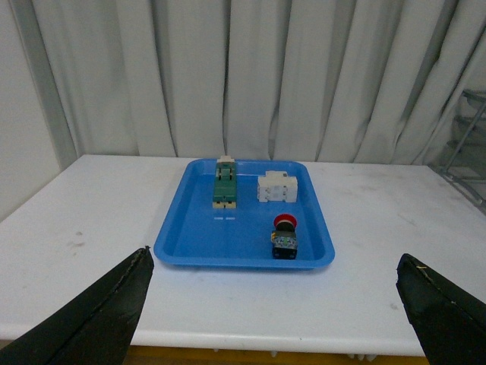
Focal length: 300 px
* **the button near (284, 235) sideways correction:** Right 2.1 in.
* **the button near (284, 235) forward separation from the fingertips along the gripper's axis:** 11.1 in.
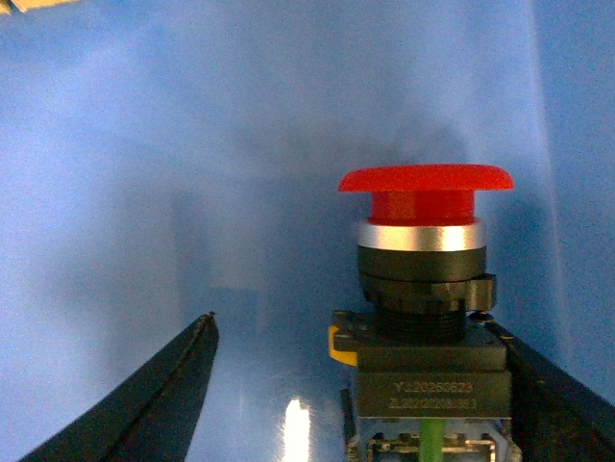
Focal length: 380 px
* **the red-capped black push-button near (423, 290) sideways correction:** Right 0.6 in.
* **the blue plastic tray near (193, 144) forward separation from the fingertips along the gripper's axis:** 1.5 in.
